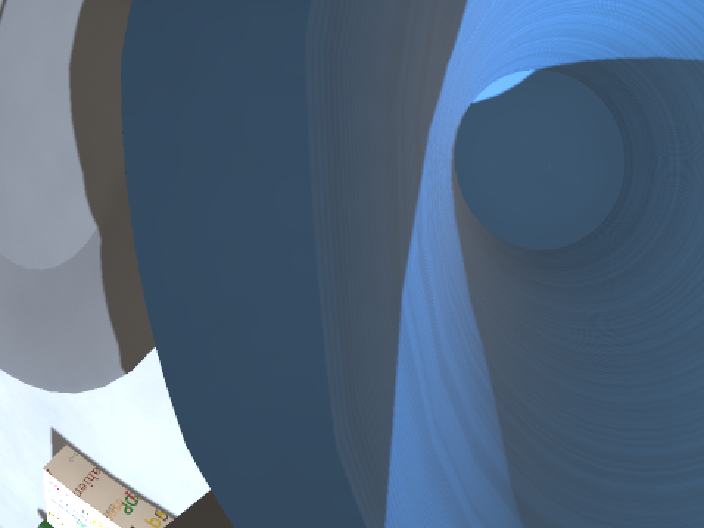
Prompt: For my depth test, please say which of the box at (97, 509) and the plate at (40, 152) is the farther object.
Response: I'd go with the box.

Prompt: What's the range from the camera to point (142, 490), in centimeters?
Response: It's roughly 16.3 cm from the lens.

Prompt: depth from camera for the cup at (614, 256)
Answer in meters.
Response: Somewhere near 0.085 m.

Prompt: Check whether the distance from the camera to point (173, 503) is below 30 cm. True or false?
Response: True.

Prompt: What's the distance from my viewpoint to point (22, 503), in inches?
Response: That's 8.0 in.

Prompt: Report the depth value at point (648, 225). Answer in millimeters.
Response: The camera is 80 mm from point (648, 225).

